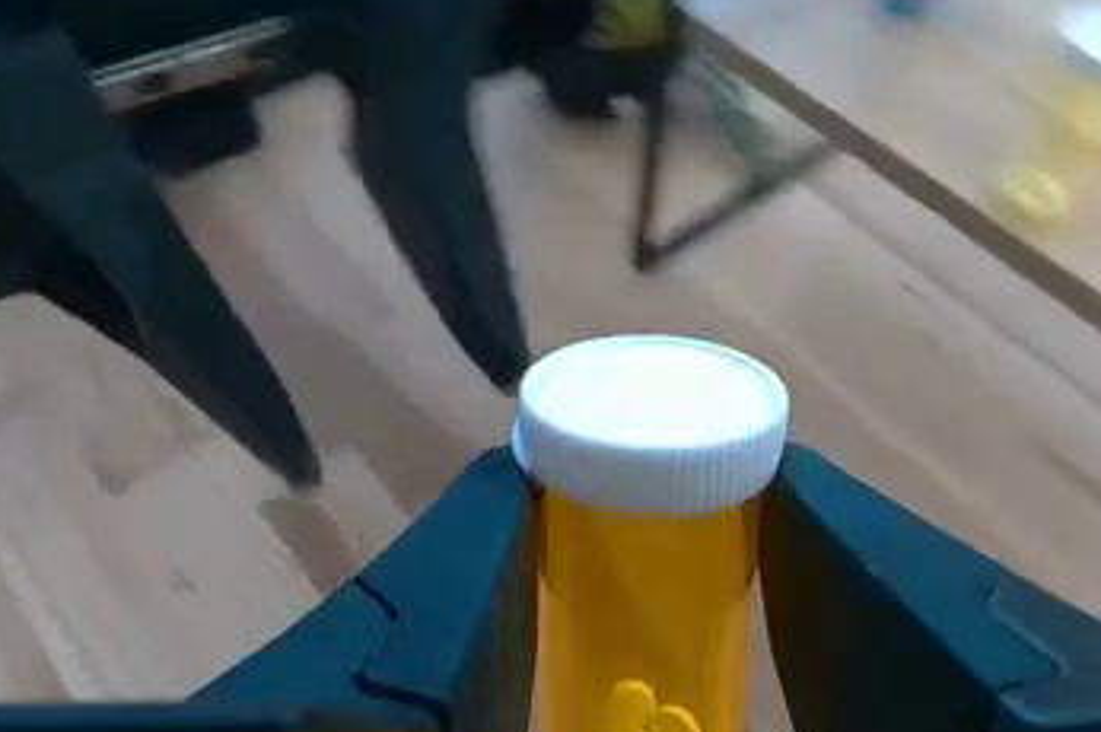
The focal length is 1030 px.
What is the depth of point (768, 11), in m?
0.384
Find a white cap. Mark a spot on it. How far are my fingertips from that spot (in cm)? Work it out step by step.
Where the fingertips would meet: pixel (662, 485), depth ≈ 10.9 cm
White cap: pixel (650, 424), depth ≈ 9.3 cm
Ahead = object depth − fingertip depth = 9.3 − 10.9 = -1.6 cm
Right of the fingertips ≈ -0.3 cm
Down from the fingertips ≈ -0.8 cm
Total distance = √(ahead² + right² + down²) = √((-1.6)² + (-0.3)² + (-0.8)²) = 1.8 cm
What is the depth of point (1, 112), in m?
0.153
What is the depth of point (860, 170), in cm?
54.8
